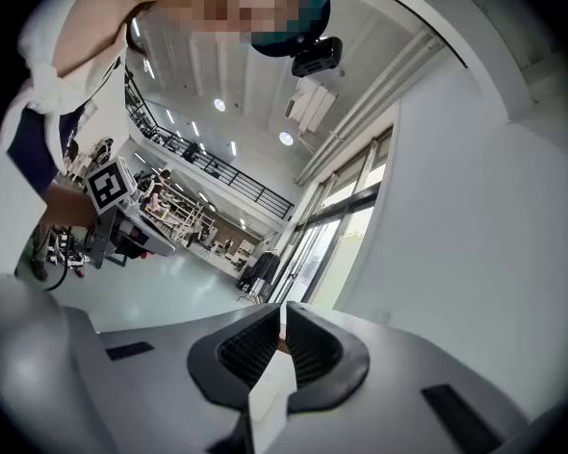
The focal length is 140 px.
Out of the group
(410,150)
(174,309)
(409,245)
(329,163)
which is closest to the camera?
(409,245)

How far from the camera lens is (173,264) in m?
2.804

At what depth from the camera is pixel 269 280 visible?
333.4 centimetres

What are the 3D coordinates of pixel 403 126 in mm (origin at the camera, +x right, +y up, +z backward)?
(1477, 1256, -1281)

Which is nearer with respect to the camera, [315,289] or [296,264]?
[315,289]

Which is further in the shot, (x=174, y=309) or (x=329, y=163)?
(x=329, y=163)

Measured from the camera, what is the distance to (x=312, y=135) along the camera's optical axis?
4525mm

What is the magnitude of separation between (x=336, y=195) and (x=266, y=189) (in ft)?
9.689

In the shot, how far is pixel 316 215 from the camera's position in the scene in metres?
3.161

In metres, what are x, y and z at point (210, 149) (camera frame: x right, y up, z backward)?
(-3.665, 3.889, -6.324)

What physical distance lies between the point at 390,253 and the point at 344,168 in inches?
152.81

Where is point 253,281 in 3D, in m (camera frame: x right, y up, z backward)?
(-0.866, -1.551, -3.931)

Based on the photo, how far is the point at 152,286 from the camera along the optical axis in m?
1.626

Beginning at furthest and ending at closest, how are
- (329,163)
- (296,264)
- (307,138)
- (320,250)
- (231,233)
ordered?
(231,233) → (307,138) → (329,163) → (296,264) → (320,250)

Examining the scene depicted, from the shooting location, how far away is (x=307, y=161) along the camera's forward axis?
18.906 ft

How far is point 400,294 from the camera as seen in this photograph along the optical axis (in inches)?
22.41

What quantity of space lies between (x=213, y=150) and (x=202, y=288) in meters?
6.523

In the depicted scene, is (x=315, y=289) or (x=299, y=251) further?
(x=299, y=251)

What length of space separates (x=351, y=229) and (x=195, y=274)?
135.72 inches

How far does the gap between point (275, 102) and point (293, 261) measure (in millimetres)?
4966

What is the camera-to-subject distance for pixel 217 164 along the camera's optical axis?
210.75 inches

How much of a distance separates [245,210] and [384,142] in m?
4.577

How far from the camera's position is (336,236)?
2.038 m
